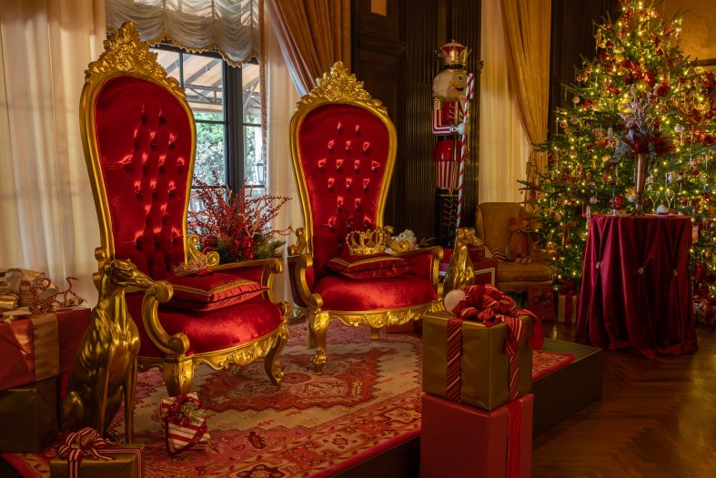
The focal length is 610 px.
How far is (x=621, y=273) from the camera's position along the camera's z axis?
369 cm

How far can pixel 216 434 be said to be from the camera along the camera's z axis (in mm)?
2182

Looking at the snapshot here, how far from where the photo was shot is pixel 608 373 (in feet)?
11.0

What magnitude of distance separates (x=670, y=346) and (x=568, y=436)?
1.59 meters

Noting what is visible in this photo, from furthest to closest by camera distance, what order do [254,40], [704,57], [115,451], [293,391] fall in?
[704,57]
[254,40]
[293,391]
[115,451]

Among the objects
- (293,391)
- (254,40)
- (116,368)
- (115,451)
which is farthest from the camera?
(254,40)

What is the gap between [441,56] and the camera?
493 cm

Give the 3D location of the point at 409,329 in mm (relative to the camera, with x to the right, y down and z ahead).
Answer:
(322, 559, 3768)

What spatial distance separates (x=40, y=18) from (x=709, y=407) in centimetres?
384

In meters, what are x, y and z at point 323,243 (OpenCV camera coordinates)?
(-0.18, 0.02, 3.24)

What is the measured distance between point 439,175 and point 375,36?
4.05 feet

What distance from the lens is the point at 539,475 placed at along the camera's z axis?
2.15 meters

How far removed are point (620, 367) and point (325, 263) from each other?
5.84 feet

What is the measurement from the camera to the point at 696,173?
464 cm

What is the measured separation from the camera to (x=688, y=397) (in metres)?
2.97

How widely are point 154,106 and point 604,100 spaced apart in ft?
12.5

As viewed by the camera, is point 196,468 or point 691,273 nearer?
point 196,468

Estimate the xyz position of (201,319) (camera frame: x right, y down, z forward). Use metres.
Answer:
(-0.57, 0.29, 2.22)

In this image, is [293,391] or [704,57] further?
[704,57]

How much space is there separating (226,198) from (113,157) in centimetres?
127

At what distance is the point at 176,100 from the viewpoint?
107 inches

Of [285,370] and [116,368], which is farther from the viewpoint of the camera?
[285,370]

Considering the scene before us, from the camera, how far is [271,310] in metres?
2.52
